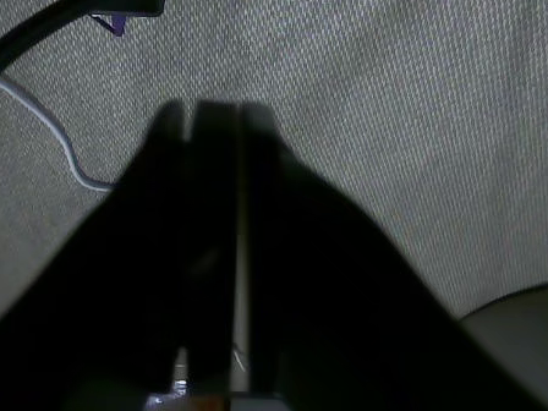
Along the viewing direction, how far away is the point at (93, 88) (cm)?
73.5 centimetres
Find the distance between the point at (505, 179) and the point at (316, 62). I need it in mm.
296 millimetres
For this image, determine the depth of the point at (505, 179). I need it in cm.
84.5 centimetres
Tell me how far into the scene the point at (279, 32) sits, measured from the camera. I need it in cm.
69.2 centimetres
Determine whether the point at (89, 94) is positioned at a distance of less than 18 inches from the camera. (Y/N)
N
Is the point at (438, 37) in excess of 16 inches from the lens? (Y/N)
Y
